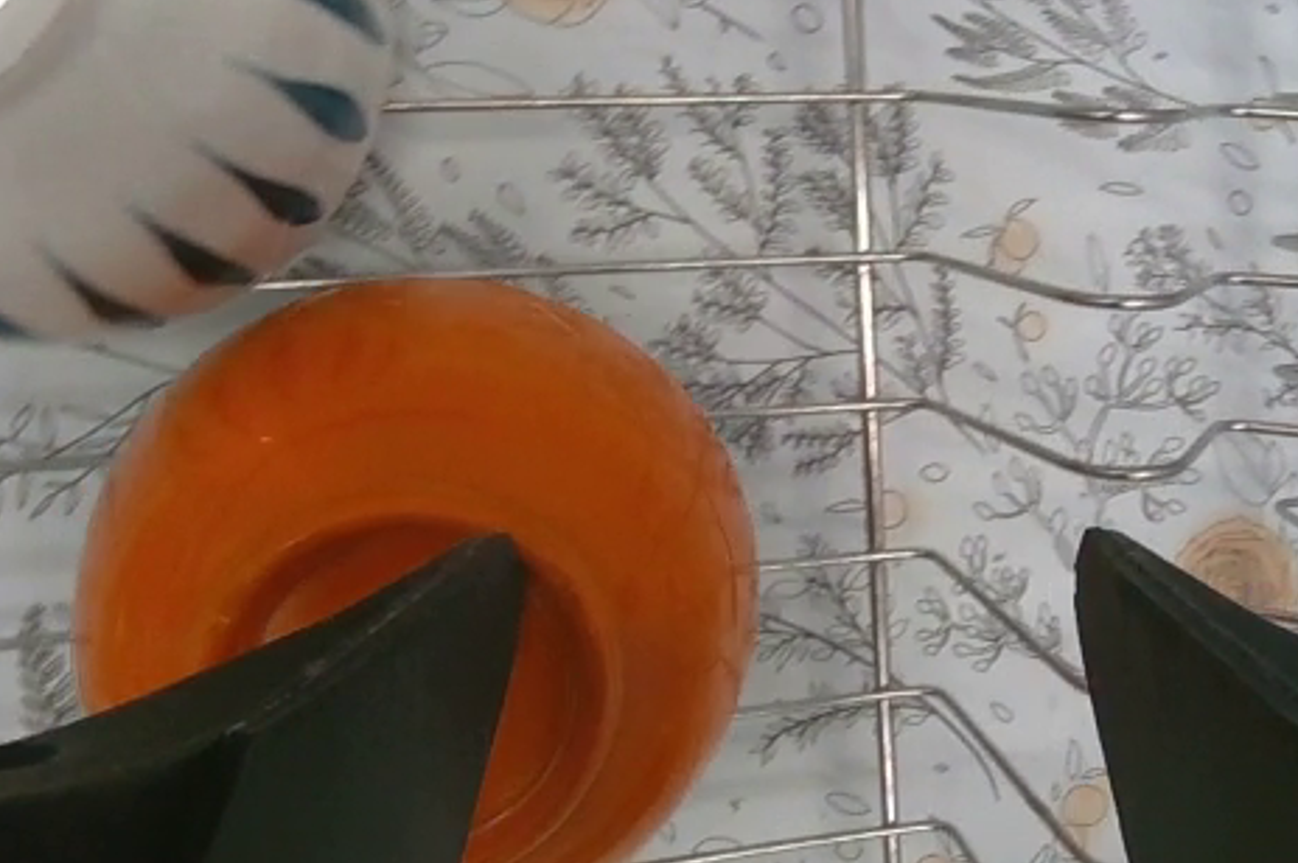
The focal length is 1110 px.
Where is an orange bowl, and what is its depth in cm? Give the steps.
Position in the image: (385, 424)
Opposite edges: (162, 401), (714, 745)
Size in the image = √((714 - 162)² + (745 - 401)²) = 650 px
Real size ≈ 9.6 cm
Depth = focal length · real size / size in the image = 1110 · 9.6 / 650 = 16.4 cm
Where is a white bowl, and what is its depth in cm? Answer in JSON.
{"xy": [152, 65], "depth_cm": 14.5}
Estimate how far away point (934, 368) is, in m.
0.253
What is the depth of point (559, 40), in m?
0.225
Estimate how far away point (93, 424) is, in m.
0.209
